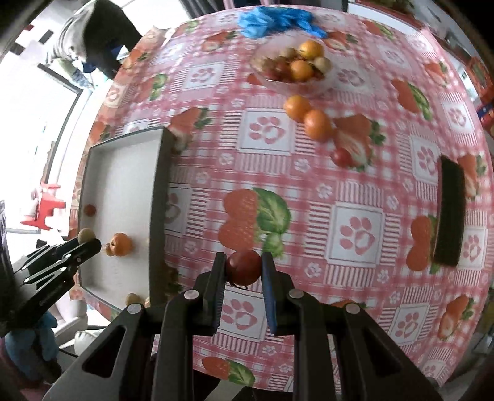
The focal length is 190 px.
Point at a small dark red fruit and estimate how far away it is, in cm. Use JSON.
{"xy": [243, 267], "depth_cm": 10.8}
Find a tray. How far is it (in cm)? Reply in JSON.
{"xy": [117, 191], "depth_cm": 29.6}
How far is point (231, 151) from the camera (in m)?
0.25
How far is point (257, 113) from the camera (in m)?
0.25
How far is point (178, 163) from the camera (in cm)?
27.2
